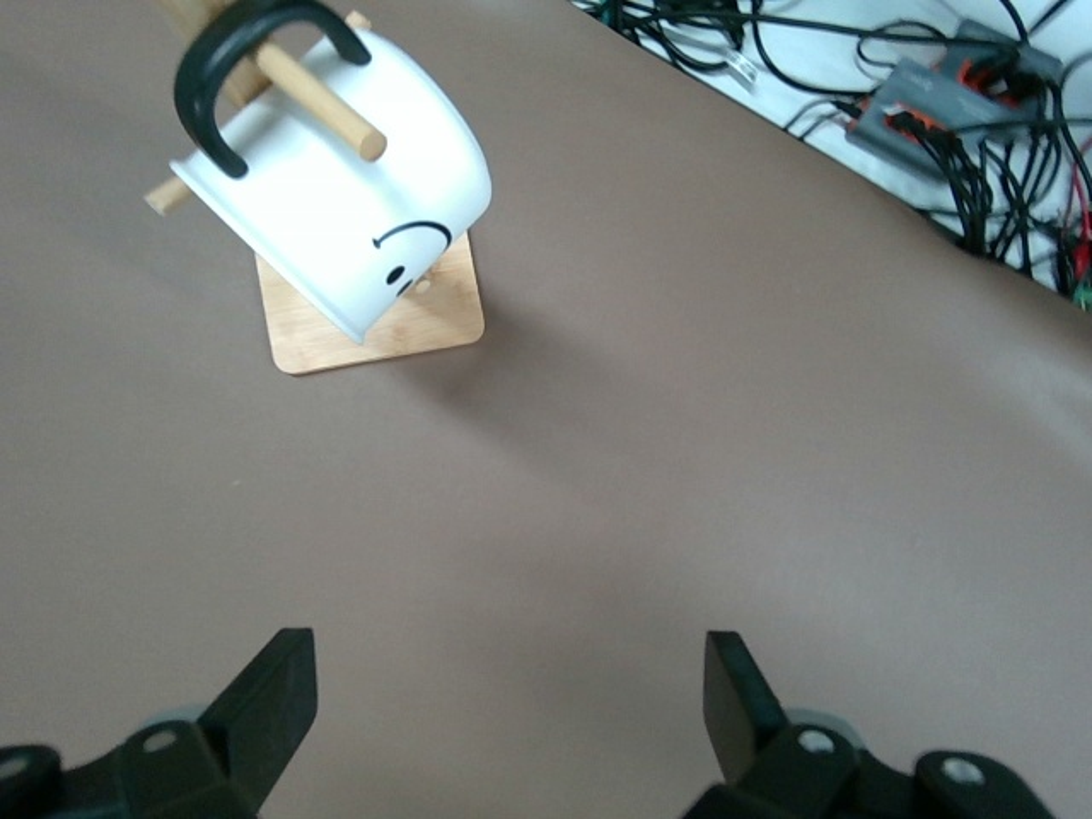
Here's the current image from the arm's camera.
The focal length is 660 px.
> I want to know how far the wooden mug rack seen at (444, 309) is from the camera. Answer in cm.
50.8
